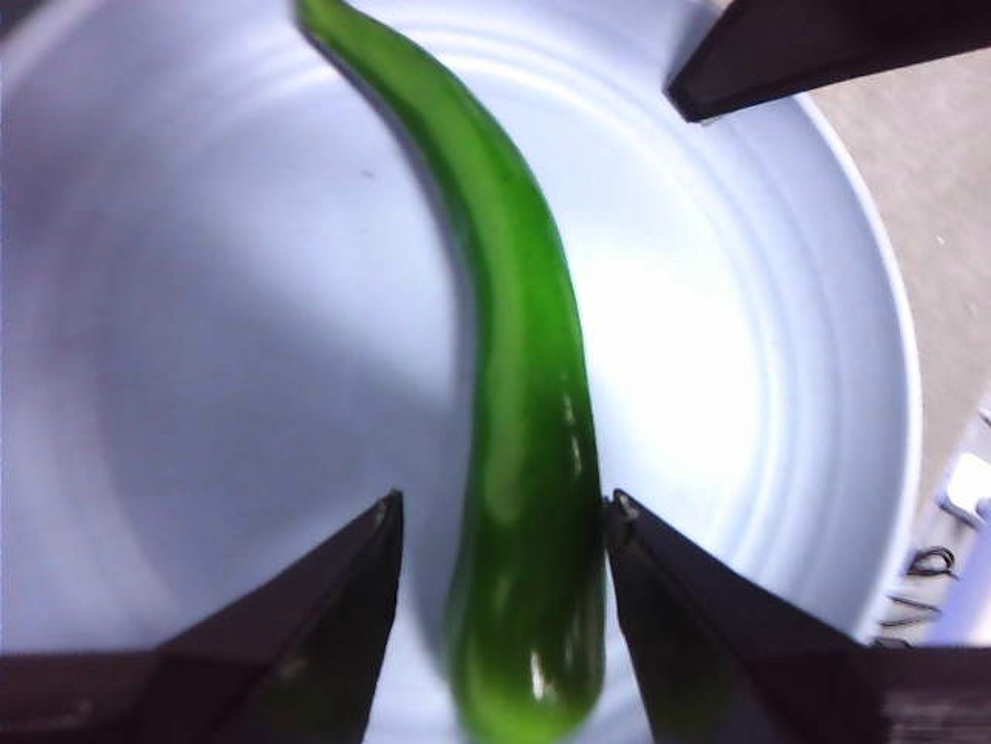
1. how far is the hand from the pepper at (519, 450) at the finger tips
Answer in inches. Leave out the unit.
1.1
